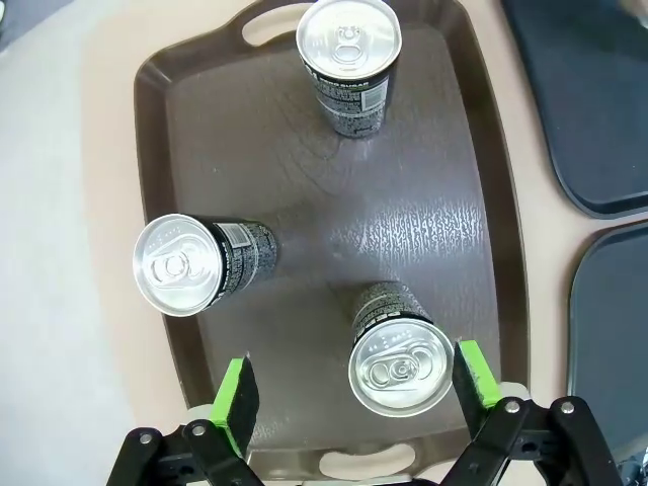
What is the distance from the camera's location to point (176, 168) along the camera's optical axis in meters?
0.285

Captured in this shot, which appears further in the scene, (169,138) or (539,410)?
(169,138)

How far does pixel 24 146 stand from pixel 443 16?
1.490 feet

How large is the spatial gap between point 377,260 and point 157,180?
7.56 inches

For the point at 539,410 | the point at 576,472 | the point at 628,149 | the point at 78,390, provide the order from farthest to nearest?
the point at 78,390, the point at 628,149, the point at 539,410, the point at 576,472

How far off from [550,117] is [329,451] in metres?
0.355

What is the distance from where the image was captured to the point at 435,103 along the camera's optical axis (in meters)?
0.265

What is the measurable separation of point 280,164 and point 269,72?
0.264 ft

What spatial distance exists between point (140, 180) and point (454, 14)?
290 millimetres

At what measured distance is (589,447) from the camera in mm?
67

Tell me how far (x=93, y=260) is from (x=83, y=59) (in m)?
0.218

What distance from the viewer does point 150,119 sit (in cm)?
26.9

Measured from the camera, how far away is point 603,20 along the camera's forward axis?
23.7cm

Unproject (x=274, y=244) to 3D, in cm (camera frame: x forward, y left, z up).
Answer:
(28.2, 4.4, 1.3)

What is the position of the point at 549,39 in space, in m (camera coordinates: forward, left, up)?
(0.248, -0.199, 0.203)

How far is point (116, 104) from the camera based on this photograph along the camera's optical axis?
0.935 ft

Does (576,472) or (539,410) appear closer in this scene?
(576,472)

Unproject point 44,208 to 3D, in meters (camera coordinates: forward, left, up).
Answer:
(0.304, 0.308, 0.057)

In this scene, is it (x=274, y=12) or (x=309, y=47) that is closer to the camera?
(x=309, y=47)

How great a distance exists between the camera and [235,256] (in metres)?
0.187

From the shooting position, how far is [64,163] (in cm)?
29.6

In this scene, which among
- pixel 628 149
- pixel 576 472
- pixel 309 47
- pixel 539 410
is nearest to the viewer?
pixel 576 472

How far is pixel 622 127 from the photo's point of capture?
251mm
